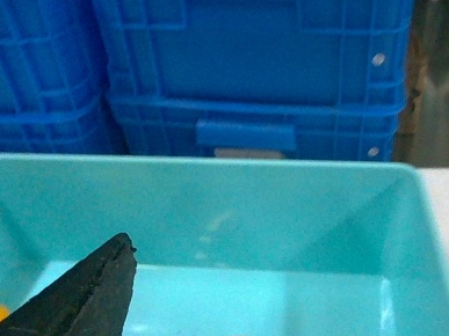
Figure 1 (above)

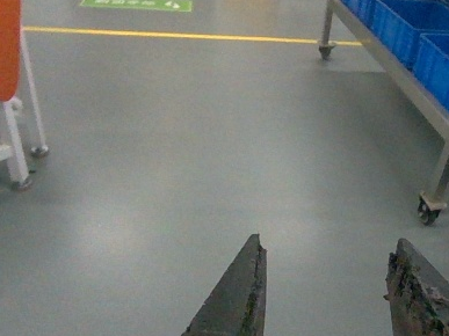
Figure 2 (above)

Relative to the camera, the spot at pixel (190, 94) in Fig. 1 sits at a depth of 489 mm.
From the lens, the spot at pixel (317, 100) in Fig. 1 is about 462 mm away.
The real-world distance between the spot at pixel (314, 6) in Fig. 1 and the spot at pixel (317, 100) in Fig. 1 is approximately 98 mm.
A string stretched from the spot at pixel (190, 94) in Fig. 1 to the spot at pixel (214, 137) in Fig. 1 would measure 51 mm.
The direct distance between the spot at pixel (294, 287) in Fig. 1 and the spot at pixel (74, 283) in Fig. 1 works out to 282 mm.
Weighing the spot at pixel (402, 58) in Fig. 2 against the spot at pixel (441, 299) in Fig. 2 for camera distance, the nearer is the spot at pixel (441, 299) in Fig. 2.
